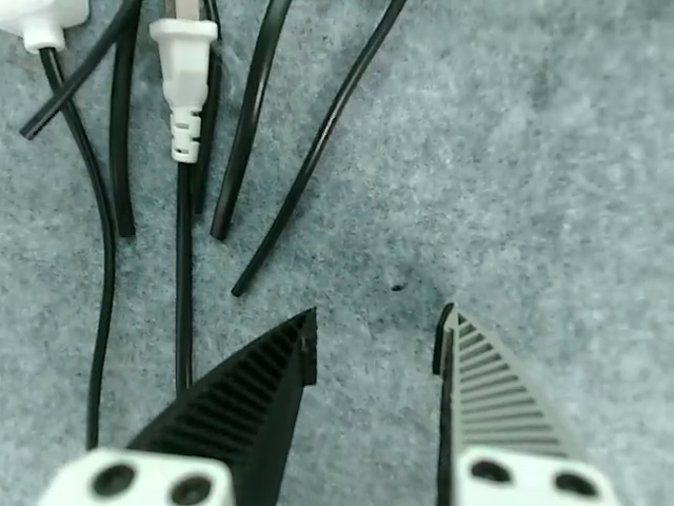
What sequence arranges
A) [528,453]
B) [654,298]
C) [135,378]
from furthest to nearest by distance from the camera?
[135,378] > [654,298] > [528,453]

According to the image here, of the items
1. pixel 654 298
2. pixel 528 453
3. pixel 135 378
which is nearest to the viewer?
pixel 528 453

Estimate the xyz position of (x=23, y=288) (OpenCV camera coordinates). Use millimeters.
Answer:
(-100, 13, 158)

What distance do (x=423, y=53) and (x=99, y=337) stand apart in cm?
12.8

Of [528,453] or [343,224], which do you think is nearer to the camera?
[528,453]

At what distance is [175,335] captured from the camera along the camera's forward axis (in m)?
0.15

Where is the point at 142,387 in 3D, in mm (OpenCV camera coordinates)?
(-59, 44, 152)

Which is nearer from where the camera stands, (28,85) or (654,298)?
(654,298)

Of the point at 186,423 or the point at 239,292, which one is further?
the point at 239,292

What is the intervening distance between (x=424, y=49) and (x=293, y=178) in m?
0.05

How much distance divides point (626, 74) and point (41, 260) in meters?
0.18

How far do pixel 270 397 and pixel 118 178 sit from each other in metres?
0.09

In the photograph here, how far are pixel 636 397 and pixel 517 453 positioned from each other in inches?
2.49

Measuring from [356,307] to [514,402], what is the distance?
5.2 centimetres

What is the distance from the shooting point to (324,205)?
0.14m

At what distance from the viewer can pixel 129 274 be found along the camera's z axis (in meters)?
0.15

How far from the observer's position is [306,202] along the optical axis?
0.451 feet

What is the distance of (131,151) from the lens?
14.6 centimetres

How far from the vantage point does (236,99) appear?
139 mm

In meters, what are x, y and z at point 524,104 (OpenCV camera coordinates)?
(0.051, -0.037, 0.125)

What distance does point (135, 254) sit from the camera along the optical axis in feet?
0.49

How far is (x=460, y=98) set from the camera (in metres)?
0.13

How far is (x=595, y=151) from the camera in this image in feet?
0.40
